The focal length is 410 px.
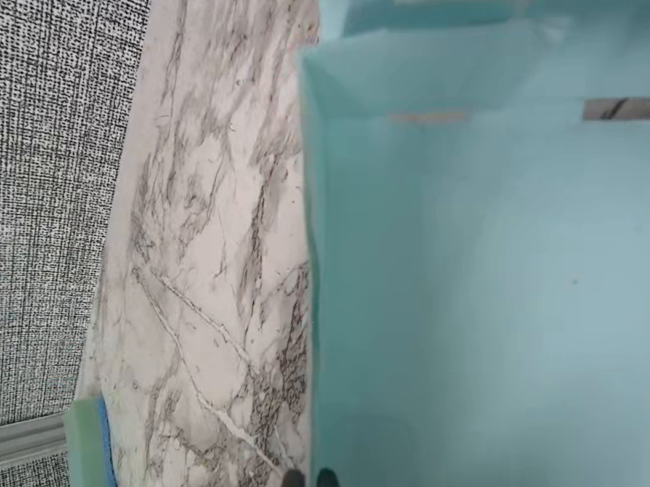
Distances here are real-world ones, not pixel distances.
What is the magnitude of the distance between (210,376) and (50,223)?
0.301 m

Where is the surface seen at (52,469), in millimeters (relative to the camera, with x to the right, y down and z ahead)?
(-401, 311, 577)

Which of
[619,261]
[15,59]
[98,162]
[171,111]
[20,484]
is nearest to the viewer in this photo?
[619,261]

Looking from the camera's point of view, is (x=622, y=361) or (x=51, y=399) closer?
(x=622, y=361)

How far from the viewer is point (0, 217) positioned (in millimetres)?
414

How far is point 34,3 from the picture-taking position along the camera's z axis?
33.8 cm

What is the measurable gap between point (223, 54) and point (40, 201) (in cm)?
30.0

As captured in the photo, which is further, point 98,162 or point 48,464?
point 48,464

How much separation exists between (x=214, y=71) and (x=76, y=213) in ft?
0.937

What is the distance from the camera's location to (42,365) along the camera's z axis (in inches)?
21.34

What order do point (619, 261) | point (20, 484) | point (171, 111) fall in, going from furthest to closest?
point (20, 484)
point (171, 111)
point (619, 261)

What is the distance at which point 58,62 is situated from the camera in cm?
36.8

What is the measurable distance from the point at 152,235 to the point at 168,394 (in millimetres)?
125

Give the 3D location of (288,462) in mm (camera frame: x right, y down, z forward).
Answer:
(-20, 110, 216)

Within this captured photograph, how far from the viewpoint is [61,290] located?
0.494m

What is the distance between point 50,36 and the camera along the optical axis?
1.165 feet

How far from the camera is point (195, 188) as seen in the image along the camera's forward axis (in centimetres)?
28.9

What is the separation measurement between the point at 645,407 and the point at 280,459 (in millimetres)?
177

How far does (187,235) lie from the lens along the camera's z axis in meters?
0.300

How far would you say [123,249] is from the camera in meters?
0.399

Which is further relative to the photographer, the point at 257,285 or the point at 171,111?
the point at 171,111

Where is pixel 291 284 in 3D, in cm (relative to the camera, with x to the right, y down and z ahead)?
(-1.8, 2.0, 21.4)

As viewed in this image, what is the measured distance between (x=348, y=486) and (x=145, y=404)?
0.315m
